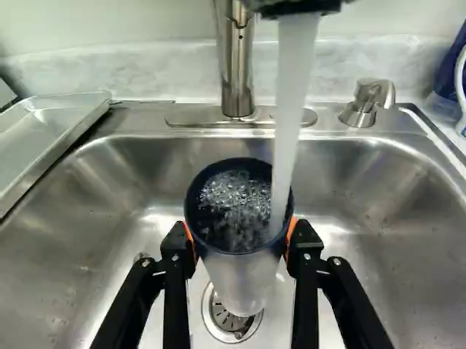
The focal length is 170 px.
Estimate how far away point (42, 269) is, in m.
0.23
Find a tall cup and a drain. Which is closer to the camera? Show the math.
Tall cup: pixel (242, 275), depth ~ 11.2 cm
Drain: pixel (227, 327), depth ~ 29.8 cm
Comparison: 11.2 < 29.8
Answer: tall cup
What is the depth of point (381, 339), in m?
0.08
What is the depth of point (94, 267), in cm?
30.0
